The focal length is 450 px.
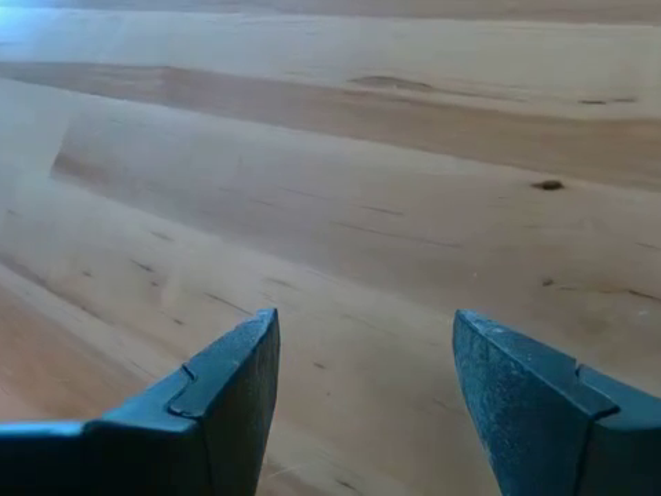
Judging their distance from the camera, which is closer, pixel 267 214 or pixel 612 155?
pixel 612 155

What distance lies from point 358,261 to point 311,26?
9.1cm

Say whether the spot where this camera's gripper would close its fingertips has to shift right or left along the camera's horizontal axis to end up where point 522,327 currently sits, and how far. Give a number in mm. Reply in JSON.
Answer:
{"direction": "right", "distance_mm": 39}

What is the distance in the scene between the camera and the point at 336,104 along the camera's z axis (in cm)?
15.2

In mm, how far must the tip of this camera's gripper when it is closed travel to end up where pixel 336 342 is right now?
27

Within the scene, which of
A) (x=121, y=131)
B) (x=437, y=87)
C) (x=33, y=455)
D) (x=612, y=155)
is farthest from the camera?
(x=121, y=131)

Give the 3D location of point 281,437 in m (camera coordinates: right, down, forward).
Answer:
(-0.015, 0.057, 0.133)

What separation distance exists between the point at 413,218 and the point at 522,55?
56 mm

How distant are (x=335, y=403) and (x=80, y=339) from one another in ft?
0.37

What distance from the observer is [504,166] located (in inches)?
4.90

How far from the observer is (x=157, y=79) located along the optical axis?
194 millimetres

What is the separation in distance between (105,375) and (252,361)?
0.12 m

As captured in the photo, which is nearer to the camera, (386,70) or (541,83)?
(541,83)

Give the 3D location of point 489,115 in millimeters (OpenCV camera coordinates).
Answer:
(46, -38, 129)

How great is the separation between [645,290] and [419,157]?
0.07 meters

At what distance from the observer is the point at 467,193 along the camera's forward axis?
0.416ft

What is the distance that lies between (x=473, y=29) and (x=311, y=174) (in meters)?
0.07

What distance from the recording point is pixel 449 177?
130 millimetres

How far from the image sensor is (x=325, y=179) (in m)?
0.15

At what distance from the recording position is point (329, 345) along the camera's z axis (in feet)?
0.44

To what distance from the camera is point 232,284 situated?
0.503 ft

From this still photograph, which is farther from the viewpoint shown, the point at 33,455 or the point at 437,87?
the point at 437,87

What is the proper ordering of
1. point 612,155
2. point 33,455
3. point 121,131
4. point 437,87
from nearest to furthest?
point 33,455, point 612,155, point 437,87, point 121,131

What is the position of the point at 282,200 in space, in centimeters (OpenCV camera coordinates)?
(-1.6, -1.6, 15.2)

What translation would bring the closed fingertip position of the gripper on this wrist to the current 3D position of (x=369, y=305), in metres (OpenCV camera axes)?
(0.001, -0.002, 0.022)

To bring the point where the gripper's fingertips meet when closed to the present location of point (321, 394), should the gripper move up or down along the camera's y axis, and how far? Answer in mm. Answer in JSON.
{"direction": "down", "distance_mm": 24}

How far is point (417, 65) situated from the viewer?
0.467 feet
